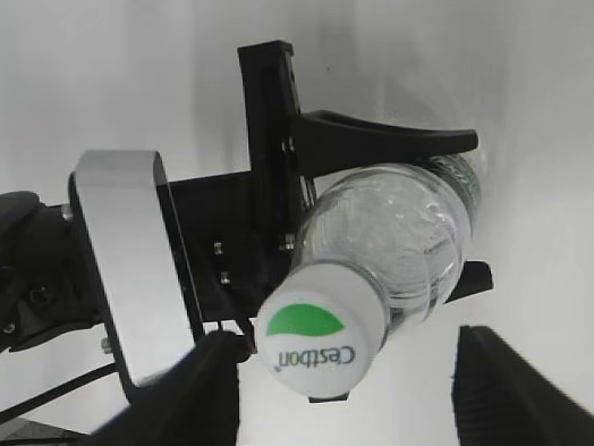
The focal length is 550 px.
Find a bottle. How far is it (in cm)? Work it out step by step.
Position in the image: (379, 244)
Opposite edges: (313, 208), (421, 322)
Size in pixels = √((421 − 313)² + (322 − 208)²) = 157 px
Physical size ≈ 5.5 cm
Depth = focal length × physical size ÷ size in pixels = 550 × 5.5 ÷ 157 = 19.3 cm
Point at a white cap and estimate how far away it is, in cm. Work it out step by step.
Position in the image: (321, 326)
Opposite edges: (284, 383), (358, 272)
Size in pixels = √((358 − 284)² + (383 − 272)²) = 133 px
Physical size ≈ 3.5 cm
Depth = focal length × physical size ÷ size in pixels = 550 × 3.5 ÷ 133 = 14.5 cm
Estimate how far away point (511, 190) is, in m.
0.291
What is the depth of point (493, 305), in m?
0.315
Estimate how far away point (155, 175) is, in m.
0.164
